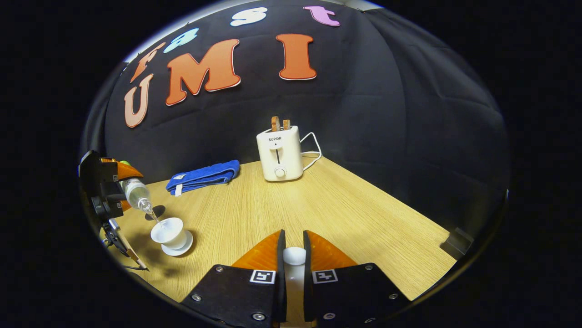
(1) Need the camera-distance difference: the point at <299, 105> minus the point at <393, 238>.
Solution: Approximately 18.4 inches.
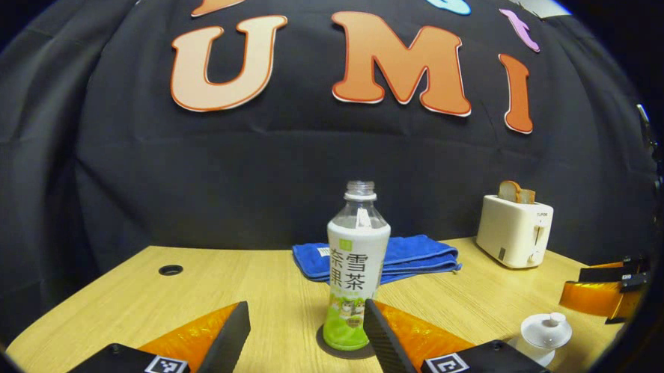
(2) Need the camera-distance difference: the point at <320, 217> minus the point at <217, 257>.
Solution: Approximately 3.9 inches.
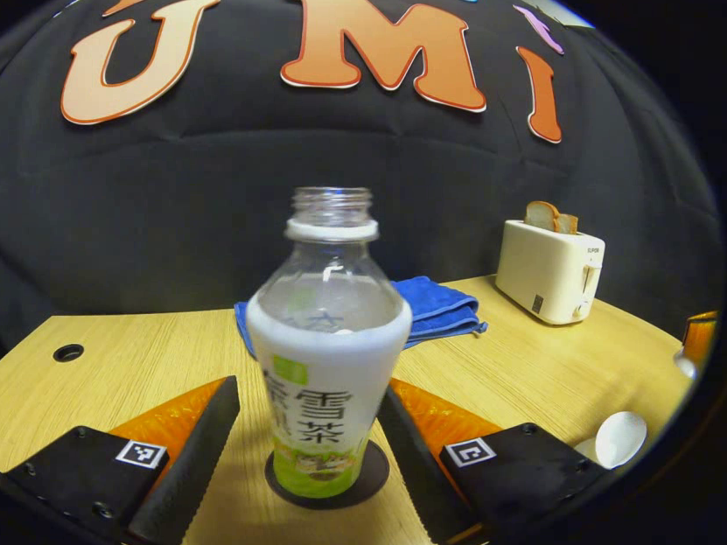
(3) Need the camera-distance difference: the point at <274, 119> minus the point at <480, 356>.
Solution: Approximately 2.0 inches.
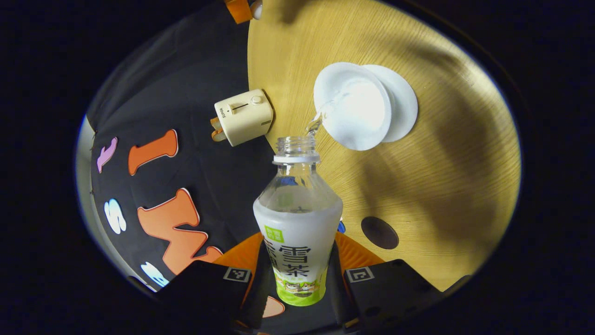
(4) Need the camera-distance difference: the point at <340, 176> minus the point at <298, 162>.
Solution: Approximately 5.2 inches.
